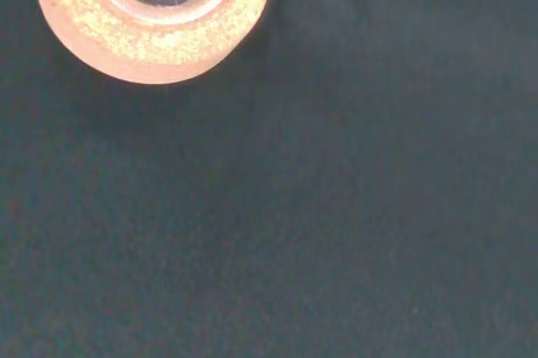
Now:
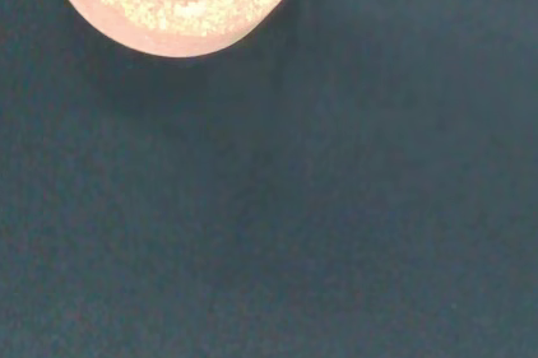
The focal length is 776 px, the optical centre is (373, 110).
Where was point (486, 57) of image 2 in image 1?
[441, 81]
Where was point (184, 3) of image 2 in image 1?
[161, 34]
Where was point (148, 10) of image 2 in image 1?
[128, 42]
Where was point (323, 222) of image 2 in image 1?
[291, 234]
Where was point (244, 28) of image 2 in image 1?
[216, 57]
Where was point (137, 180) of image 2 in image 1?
[118, 197]
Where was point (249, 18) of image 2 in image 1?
[220, 47]
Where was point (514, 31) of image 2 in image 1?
[467, 56]
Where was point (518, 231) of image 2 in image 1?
[473, 240]
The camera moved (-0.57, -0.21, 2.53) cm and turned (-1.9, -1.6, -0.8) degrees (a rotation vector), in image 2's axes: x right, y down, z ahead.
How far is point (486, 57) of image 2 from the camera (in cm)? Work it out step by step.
In image 1: (441, 81)
Lens distortion: small
With the camera's turn undone = (441, 81) rotated by (1.9, 1.6, 0.8) degrees = (464, 56)
Parallax in x = 464 - 486 = -22 px
Pixels from centre = 464 - 373 = 91 px
Depth = (focal length × move right - pixels from centre × move ahead) / parallax = (776 × (-0.57) - 91 × 2.53) / (-22) = (-442.32 - 230.23) / (-22) = -672.55 / (-22) = 30.6 cm
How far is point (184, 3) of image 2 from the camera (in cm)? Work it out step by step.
In image 1: (161, 34)
Lens distortion: small
With the camera's turn undone = (161, 34) rotated by (1.9, 1.6, 0.8) degrees = (185, 6)
Parallax in y = 6 - 3 = 3 px, too small to triangulate
Estimated depth ≈ 24.0 cm
